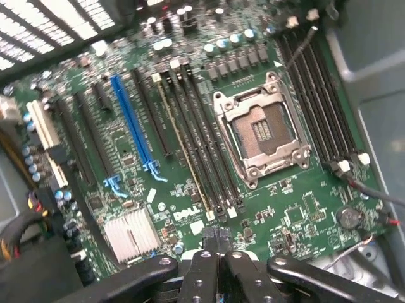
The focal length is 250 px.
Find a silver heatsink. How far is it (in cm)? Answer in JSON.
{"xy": [132, 231], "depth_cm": 24.3}
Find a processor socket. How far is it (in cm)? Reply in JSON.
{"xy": [263, 129], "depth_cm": 24.8}
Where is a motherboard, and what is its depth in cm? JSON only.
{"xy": [303, 201], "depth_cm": 25.2}
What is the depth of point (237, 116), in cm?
24.2
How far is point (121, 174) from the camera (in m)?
0.252
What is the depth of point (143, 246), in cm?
24.5
